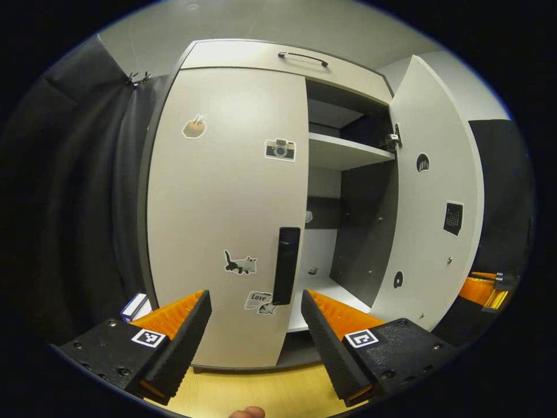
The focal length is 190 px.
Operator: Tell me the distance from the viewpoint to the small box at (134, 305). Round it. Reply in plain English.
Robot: Its depth is about 36cm.
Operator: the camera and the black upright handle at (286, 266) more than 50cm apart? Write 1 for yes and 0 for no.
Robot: 0
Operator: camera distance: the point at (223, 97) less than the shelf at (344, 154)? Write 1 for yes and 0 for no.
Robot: 1
